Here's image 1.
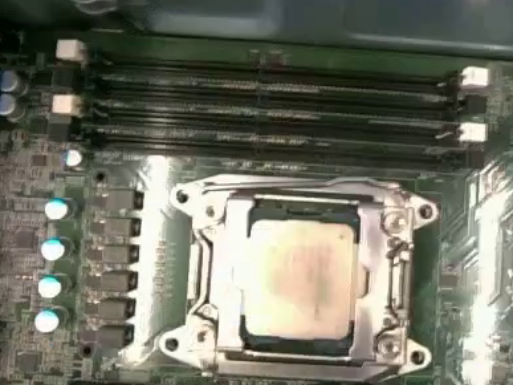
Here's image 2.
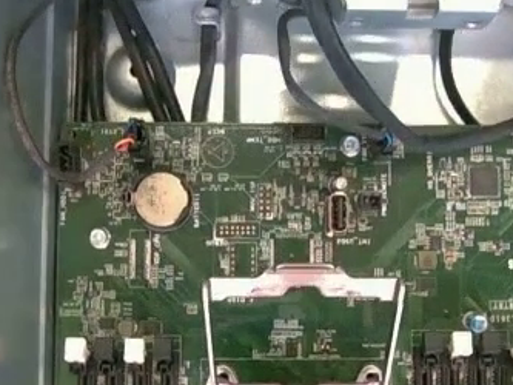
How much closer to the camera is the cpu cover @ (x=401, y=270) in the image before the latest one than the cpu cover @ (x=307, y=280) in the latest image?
3.3 centimeters.

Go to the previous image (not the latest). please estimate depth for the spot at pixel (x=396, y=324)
About 19.1 centimeters.

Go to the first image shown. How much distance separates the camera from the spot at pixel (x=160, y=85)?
About 20.7 centimeters.

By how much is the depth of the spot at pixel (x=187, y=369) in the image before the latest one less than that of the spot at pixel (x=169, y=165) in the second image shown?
3.5 centimeters.

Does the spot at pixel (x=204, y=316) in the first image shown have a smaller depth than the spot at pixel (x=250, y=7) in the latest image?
Yes.

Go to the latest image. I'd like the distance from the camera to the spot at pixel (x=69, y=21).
About 25.1 centimeters.

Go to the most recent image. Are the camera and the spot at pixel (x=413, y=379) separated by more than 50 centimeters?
No.

